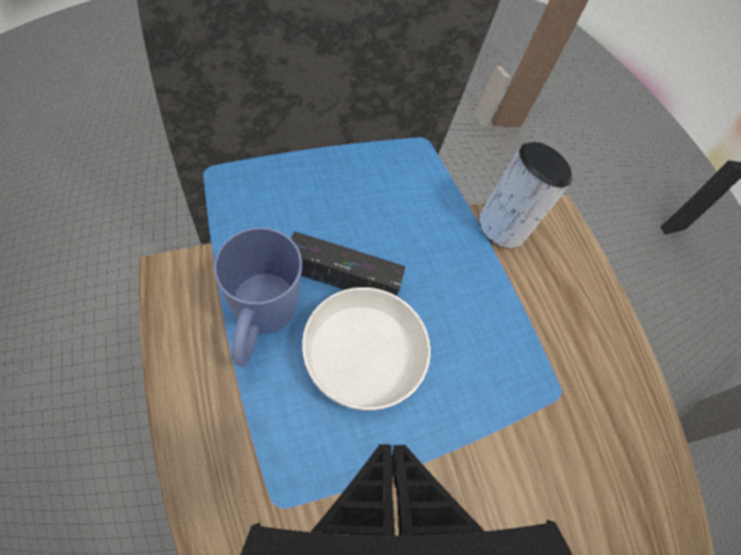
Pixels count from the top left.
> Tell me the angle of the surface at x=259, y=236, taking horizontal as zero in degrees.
88
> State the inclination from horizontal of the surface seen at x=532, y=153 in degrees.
1
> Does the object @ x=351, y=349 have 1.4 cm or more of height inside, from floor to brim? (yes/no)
Yes
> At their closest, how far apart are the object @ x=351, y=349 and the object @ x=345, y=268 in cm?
0.4
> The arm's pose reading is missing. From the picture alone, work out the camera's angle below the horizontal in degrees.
59
